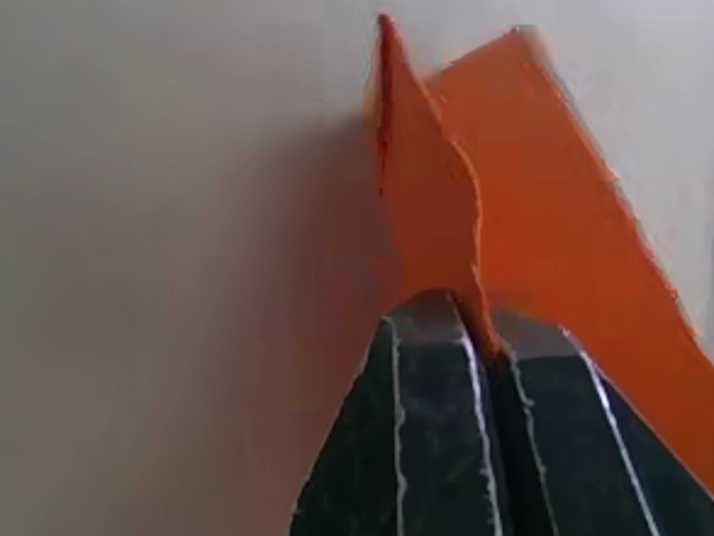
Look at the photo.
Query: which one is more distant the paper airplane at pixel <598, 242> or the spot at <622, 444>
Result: paper airplane at pixel <598, 242>
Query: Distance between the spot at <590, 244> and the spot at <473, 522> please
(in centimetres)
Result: 8.7
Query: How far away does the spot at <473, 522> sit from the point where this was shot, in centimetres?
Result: 6.2
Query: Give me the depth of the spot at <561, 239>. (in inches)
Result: 5.6
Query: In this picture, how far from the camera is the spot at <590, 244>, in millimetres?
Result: 142
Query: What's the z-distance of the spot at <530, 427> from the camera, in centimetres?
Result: 6.9
